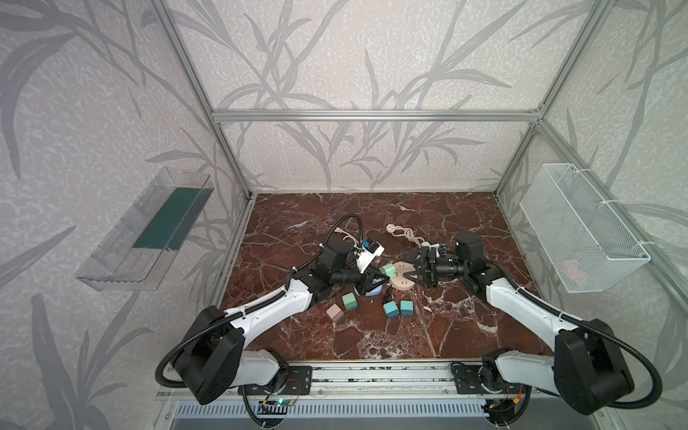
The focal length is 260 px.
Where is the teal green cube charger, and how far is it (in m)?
(406, 306), 0.878 m
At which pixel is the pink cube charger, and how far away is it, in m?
(334, 311), 0.859 m
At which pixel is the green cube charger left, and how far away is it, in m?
(350, 302), 0.878 m
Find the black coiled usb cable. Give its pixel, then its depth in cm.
(388, 297), 90.7 cm
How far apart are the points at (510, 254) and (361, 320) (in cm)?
63.4
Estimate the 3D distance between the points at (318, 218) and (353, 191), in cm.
21.9
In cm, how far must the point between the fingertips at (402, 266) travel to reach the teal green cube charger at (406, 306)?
18.0
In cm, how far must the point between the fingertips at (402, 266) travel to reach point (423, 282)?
7.5
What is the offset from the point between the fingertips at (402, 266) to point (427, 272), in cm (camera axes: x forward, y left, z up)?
-5.4, -6.2, -0.5
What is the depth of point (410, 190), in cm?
126.5
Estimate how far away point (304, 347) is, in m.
0.815
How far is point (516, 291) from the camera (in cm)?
55.9
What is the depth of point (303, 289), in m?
0.580
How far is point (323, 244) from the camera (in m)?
0.644
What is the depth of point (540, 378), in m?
0.521
